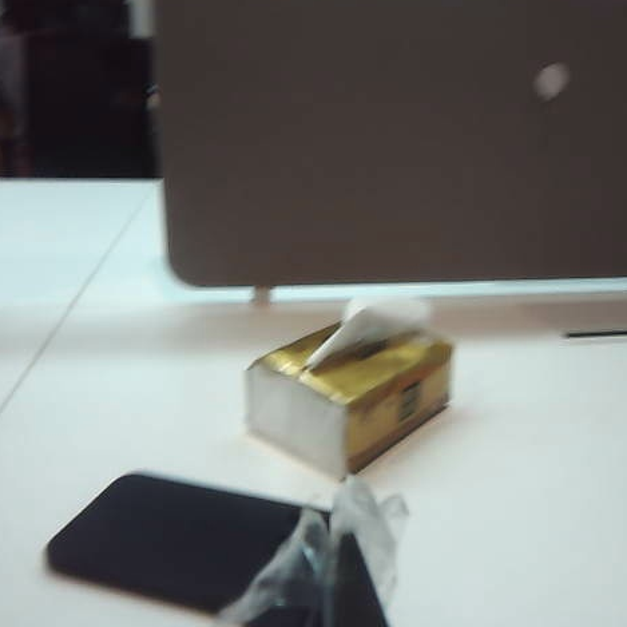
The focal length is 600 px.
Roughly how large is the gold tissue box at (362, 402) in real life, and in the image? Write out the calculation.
Real size: about 15.3 cm
Edges: (247, 394), (440, 409)
Size in the image = sqrt((440 - 247)^2 + (409 - 394)^2) = 194 px
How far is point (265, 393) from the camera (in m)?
0.438
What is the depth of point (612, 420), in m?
0.501
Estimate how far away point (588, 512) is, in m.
0.393
